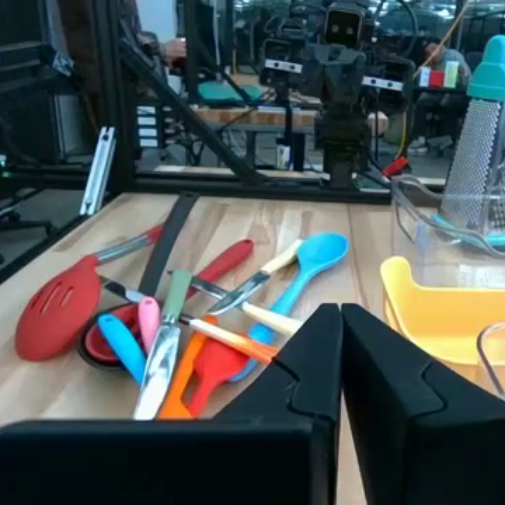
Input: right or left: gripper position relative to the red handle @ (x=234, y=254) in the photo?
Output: right
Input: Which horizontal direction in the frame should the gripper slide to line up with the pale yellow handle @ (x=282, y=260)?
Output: left
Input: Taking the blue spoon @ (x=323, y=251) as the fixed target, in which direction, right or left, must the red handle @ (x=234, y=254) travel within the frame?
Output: right
